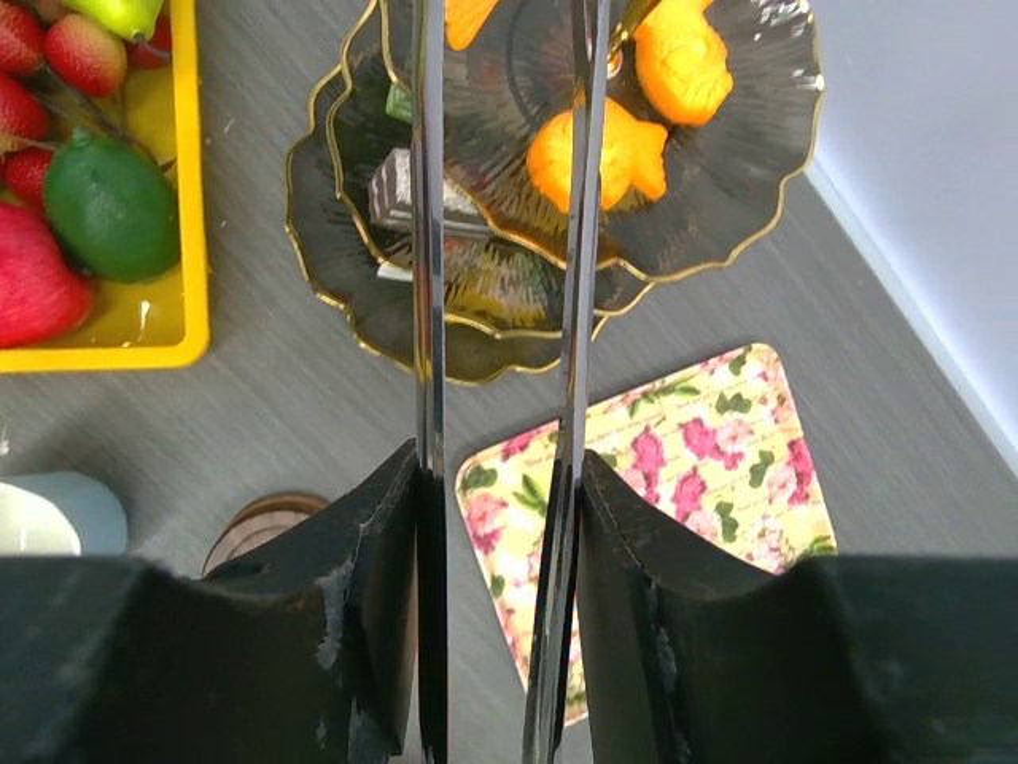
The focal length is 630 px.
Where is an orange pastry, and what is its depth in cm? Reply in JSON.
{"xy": [684, 72], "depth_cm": 22.4}
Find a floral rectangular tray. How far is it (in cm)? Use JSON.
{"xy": [705, 441], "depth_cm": 50.9}
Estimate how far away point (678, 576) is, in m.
0.071
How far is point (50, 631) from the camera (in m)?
0.031
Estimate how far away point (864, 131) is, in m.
0.529
